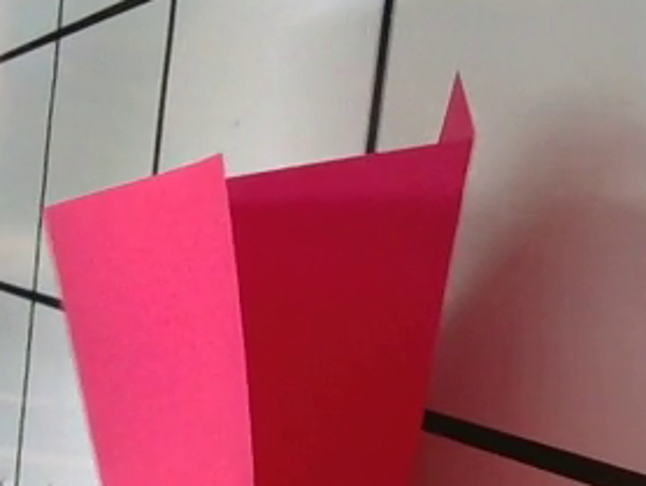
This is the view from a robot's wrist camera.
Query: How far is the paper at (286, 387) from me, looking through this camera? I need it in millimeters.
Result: Around 130 mm.
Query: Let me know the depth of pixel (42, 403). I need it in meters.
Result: Around 0.329 m.
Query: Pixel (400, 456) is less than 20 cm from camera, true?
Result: Yes.
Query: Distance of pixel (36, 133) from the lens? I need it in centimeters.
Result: Around 36.3 cm.
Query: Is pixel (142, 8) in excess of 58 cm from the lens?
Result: No.
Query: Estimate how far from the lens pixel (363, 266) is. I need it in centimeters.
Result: Around 13.2 cm.
